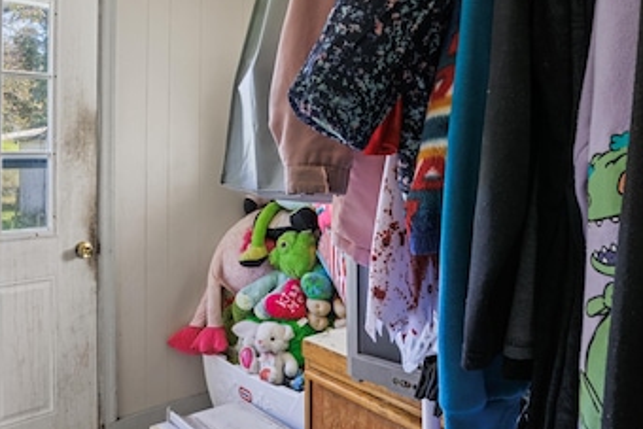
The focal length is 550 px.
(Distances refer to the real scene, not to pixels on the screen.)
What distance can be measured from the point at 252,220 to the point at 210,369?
2.14 ft

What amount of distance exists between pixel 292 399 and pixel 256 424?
143mm

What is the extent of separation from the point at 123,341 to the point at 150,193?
0.61 meters

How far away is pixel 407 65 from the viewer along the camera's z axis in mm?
596

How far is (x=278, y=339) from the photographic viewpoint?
2.08m

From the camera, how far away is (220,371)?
2317mm

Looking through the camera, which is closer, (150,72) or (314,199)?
(314,199)

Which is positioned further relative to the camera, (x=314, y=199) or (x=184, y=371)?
(x=184, y=371)

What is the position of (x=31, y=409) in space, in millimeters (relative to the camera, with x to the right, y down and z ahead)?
(-1073, 711, 2077)

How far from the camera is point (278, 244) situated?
7.41 feet

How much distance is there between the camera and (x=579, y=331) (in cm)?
50

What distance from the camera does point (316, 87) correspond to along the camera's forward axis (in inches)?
22.0

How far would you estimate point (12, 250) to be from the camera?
78.3 inches

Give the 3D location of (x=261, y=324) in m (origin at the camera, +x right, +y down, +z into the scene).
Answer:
(-0.23, 0.42, 2.17)

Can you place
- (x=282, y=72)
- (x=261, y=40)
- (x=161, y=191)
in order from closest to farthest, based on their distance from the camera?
(x=282, y=72) < (x=261, y=40) < (x=161, y=191)

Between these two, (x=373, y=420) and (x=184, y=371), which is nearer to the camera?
(x=373, y=420)

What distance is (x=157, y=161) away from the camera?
2.30m

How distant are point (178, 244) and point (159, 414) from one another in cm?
72

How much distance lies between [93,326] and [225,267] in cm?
56

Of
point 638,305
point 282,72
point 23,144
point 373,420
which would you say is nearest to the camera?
point 638,305

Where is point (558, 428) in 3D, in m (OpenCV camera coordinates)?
(0.21, 0.19, 0.51)

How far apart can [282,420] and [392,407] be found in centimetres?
76

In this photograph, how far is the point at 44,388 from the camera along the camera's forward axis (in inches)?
82.8
